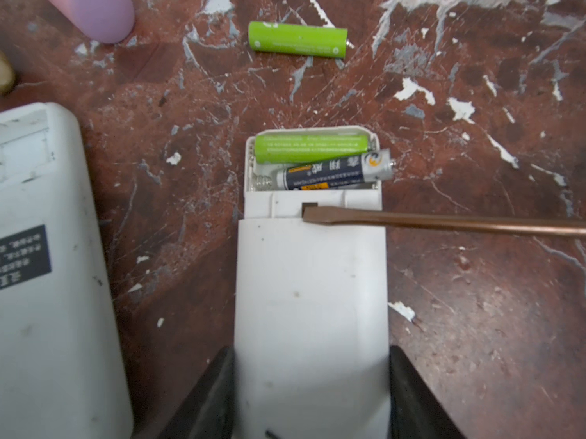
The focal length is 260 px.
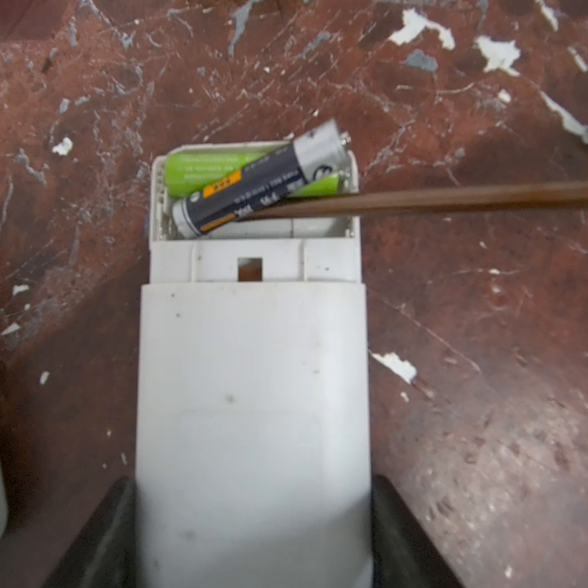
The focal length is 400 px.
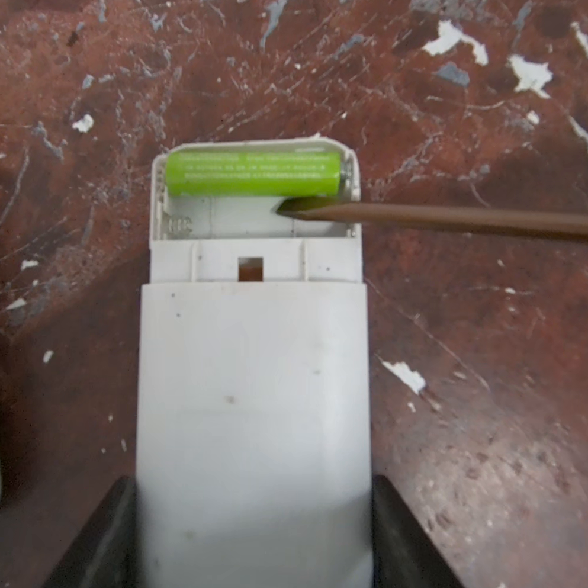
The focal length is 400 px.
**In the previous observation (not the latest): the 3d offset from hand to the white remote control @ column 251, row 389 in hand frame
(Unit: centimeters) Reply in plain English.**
Approximately 0.0 centimetres to the left, 2.8 centimetres up and 0.6 centimetres forward.

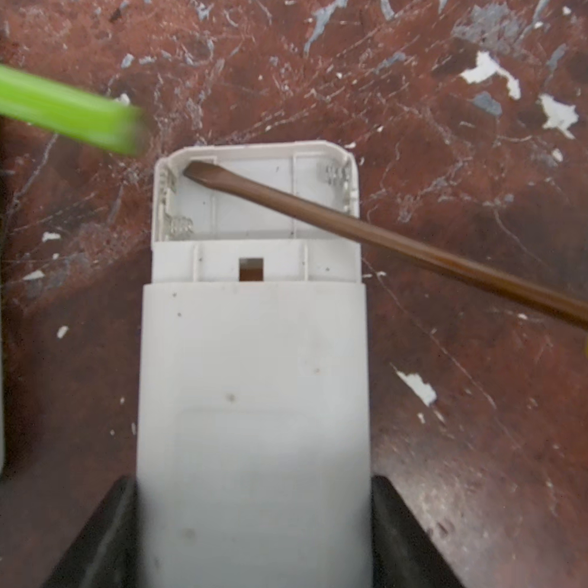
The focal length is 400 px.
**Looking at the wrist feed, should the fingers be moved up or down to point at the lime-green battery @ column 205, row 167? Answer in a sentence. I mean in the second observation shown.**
Move the hand up.

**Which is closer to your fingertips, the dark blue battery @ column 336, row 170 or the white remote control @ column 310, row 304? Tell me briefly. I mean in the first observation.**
the white remote control

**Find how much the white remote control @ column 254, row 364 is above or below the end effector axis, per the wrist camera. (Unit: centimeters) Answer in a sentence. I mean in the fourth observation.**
That's 3.2 centimetres up, gripper frame.

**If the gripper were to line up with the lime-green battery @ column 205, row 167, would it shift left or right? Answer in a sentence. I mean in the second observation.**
The answer is left.

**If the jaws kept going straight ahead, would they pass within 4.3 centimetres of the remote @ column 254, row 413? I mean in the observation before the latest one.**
Yep

